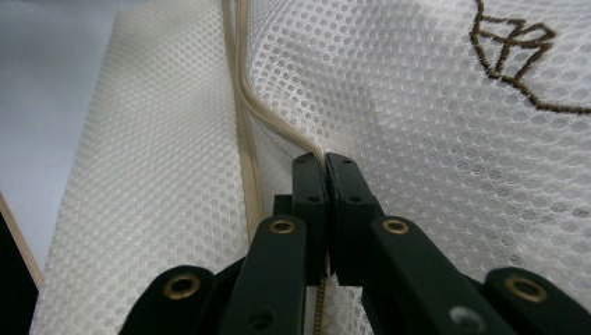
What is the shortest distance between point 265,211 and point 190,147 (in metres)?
0.046

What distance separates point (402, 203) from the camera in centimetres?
10.7

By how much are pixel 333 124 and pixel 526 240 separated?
7.5cm

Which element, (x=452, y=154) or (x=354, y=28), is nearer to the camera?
(x=452, y=154)

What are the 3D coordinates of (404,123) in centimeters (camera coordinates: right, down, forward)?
(4.1, -1.6, 11.2)

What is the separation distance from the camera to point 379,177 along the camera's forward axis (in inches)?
4.48

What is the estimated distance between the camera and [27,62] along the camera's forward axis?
7.36 inches

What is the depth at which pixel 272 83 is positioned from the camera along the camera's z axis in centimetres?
12.7

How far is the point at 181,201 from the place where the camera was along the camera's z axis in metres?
0.118

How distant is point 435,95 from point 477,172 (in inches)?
1.19

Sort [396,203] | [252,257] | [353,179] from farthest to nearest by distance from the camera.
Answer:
[396,203] → [353,179] → [252,257]

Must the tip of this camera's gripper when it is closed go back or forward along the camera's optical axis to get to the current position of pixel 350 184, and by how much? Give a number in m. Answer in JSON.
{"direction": "back", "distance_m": 0.029}

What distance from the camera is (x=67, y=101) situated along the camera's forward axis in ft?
0.584

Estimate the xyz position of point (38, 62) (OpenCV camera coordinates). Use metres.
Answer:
(-0.160, -0.066, 0.188)

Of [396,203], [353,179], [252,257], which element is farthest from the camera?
[396,203]

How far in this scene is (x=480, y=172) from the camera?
97 mm

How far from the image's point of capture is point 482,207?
9.5 cm

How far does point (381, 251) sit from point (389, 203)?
49mm

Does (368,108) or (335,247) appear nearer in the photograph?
(335,247)

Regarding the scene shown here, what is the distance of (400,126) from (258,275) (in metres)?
0.081

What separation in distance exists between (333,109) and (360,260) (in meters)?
0.067

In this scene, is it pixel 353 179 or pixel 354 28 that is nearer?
pixel 353 179

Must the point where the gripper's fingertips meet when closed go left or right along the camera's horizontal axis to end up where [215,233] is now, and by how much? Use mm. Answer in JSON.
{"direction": "left", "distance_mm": 38}

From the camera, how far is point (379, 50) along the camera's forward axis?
4.70 inches

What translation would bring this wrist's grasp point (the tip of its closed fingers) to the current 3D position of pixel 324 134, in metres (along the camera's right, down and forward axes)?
(0.003, -0.020, 0.010)

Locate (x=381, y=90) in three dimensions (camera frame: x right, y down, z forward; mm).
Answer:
(34, -30, 118)

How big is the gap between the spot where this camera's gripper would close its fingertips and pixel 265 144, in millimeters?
29
